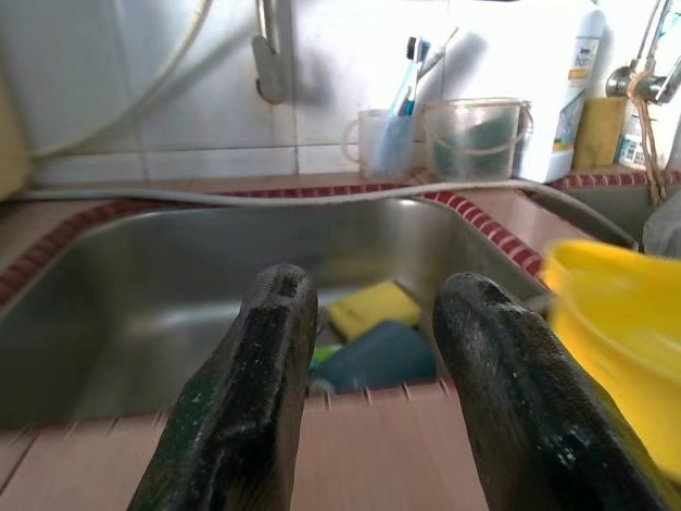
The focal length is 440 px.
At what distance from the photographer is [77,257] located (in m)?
0.41

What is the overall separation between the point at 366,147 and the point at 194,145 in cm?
20.7

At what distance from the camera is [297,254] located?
0.52 meters

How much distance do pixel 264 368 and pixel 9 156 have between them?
505mm

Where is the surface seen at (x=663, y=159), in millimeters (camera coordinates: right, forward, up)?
(430, 577, 128)

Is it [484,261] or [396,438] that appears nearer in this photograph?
[396,438]

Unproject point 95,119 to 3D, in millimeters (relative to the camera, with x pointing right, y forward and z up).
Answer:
(-278, 499, 155)

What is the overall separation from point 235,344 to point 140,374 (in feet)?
1.42

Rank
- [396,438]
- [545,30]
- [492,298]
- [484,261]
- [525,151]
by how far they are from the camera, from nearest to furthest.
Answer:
1. [492,298]
2. [396,438]
3. [484,261]
4. [545,30]
5. [525,151]

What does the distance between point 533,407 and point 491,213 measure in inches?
15.89

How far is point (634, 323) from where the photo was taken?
0.20m

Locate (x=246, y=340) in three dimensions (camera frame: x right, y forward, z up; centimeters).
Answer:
(-1.5, 6.8, -1.3)

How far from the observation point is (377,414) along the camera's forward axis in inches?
7.91

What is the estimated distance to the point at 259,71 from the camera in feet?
1.47

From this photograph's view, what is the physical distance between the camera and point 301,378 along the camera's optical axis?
0.07 m

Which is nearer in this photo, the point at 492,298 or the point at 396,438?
the point at 492,298

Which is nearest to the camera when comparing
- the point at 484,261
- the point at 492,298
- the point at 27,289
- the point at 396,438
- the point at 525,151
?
the point at 492,298

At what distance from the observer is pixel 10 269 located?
33.5cm

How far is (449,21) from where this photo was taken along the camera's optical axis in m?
0.53

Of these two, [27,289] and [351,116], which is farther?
[351,116]

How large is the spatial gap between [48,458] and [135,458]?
3.6 centimetres

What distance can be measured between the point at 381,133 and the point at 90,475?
0.43 meters

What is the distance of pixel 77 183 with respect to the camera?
51.9 cm
